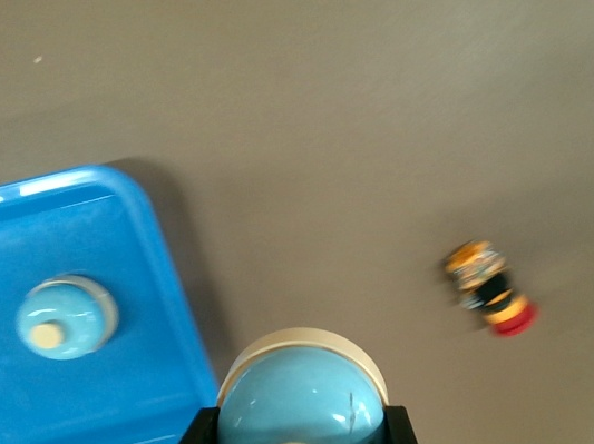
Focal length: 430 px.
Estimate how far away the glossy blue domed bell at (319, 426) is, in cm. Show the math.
Physical size ≈ 5.3 cm
Edge pixels: (217, 426), (383, 426)
Apparent size = 383 - 217 = 166 px
Depth = focal length × physical size / apparent size = 430 × 5.3 / 166 = 13.7 cm
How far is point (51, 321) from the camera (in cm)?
31.3
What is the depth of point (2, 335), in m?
0.348
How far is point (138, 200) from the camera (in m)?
0.289
